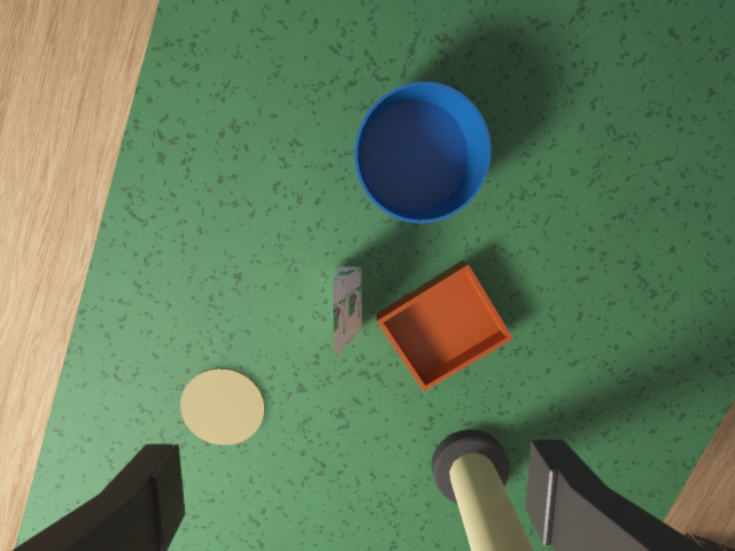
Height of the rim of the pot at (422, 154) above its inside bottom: 0.061 m
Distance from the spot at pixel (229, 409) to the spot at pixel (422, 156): 0.354 m
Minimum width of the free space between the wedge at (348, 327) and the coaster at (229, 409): 0.115 m
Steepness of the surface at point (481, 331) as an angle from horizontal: 0 degrees
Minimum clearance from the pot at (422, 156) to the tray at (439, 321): 0.062 m
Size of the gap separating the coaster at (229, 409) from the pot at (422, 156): 0.246 m
